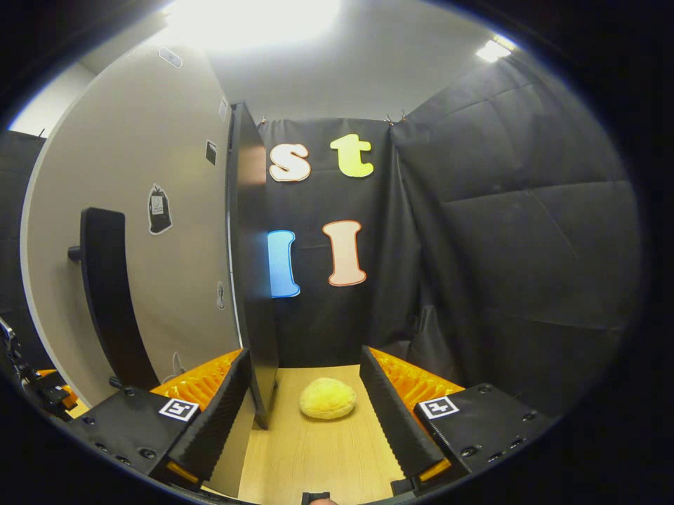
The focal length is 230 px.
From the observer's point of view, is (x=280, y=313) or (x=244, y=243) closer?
(x=244, y=243)

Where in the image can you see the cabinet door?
[252,280]

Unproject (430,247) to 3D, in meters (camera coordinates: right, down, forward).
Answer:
(0.368, -0.021, 0.821)

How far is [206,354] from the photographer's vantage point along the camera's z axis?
221 mm

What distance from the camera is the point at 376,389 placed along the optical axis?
10.2 centimetres

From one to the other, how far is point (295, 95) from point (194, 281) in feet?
4.744

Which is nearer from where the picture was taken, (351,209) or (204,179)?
(204,179)

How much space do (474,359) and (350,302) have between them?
0.573 metres

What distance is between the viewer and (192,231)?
0.747 ft

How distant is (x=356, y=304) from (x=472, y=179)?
709 mm

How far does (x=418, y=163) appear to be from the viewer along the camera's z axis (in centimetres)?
82.3

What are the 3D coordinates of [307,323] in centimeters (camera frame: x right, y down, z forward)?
(-11.5, 33.8, 88.6)

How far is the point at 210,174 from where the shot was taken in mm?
281

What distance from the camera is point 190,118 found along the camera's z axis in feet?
0.643

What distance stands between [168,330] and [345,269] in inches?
31.19

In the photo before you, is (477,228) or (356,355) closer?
(477,228)

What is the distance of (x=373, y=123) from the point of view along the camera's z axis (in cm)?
98.9

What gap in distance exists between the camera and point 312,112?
1026 mm
